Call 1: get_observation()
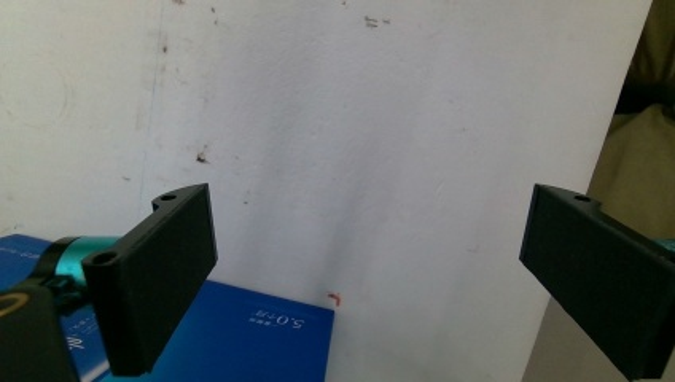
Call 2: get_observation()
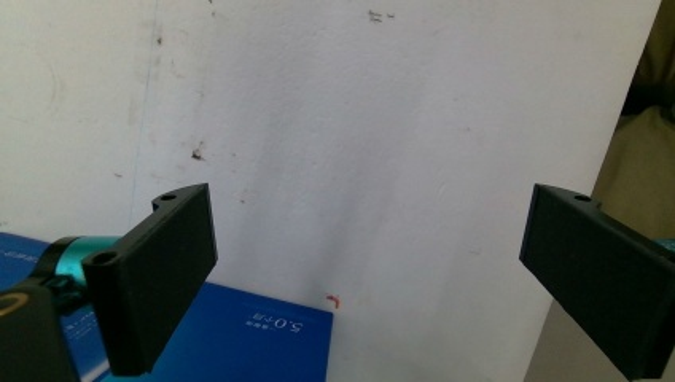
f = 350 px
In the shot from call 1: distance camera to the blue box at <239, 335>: 20.2 centimetres.
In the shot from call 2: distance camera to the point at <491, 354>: 24.3 centimetres.
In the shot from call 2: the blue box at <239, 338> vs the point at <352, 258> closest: The blue box at <239, 338>.
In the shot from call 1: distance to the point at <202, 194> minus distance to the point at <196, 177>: -14.4 centimetres.
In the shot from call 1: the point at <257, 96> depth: 23.0 centimetres.
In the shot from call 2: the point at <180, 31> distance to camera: 21.8 centimetres.
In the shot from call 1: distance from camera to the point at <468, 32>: 21.6 centimetres.
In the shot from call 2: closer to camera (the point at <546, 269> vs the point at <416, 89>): The point at <546, 269>.
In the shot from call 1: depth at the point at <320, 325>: 22.6 centimetres.
